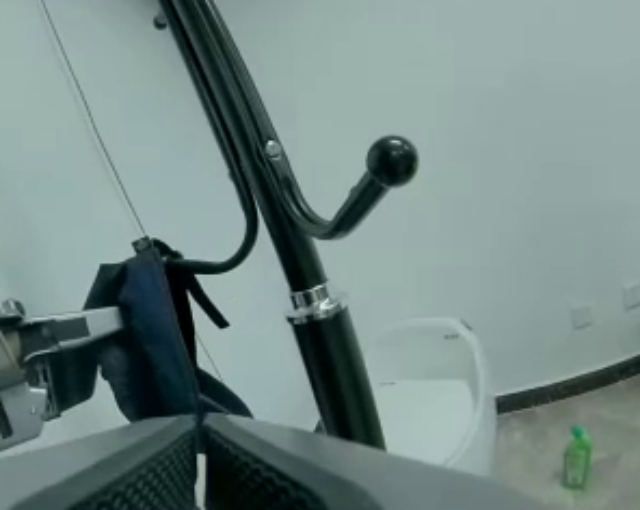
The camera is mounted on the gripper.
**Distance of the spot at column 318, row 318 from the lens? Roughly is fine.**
26 cm

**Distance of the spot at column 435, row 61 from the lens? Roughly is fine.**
123 cm

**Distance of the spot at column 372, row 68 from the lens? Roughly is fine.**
128 cm

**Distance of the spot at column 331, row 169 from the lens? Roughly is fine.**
139 cm

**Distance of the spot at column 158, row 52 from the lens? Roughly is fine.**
125 cm

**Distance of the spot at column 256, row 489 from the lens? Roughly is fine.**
8 cm

